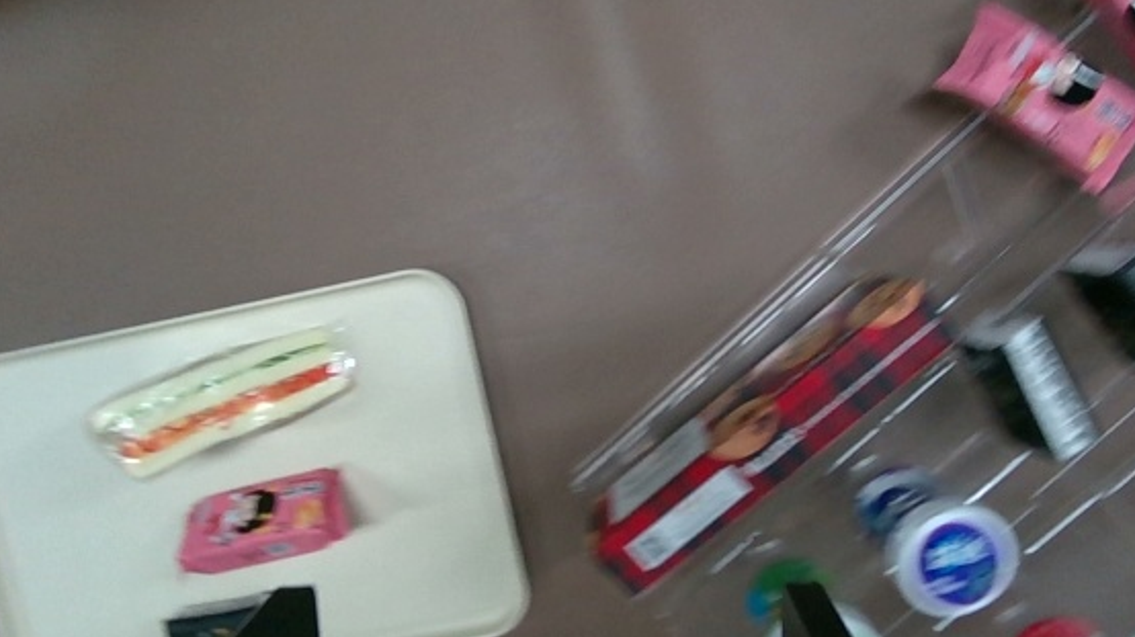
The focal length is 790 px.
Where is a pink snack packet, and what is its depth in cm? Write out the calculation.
Pixel: (1015, 72)
Edges: (966, 43), (1127, 152)
Size in the image = √((1127 - 966)² + (152 - 43)²) = 194 px
Real size ≈ 11.8 cm
Depth = focal length · real size / size in the image = 790 · 11.8 / 194 = 48.1 cm
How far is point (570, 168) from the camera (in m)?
0.540
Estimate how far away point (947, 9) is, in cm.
52.6
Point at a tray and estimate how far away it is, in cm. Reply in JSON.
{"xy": [72, 539], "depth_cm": 56.8}
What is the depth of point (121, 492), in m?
0.564
